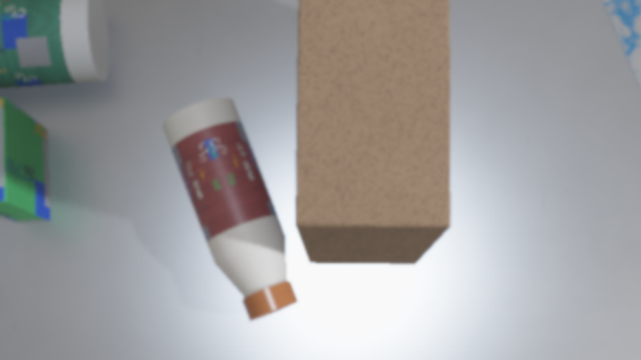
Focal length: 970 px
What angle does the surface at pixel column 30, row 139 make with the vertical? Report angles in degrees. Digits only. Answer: 0
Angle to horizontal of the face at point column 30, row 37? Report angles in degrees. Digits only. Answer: 16
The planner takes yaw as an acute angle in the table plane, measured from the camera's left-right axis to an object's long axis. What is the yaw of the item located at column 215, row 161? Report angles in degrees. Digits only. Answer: 68
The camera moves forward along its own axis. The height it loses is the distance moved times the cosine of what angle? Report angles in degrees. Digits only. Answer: 10
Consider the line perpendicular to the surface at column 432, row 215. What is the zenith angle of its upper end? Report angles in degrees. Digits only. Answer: 1
